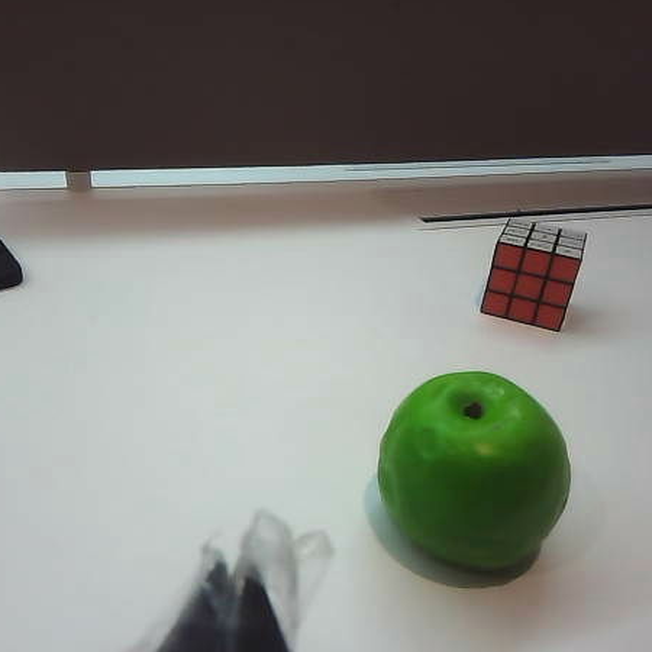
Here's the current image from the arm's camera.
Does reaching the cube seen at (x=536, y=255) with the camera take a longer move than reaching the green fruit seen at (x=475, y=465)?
Yes.
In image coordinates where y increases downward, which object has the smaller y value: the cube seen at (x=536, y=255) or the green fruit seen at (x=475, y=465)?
The cube.
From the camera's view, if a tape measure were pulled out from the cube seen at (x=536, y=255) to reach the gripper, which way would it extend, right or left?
Left.
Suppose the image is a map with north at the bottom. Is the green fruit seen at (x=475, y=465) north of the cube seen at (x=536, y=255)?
Yes.
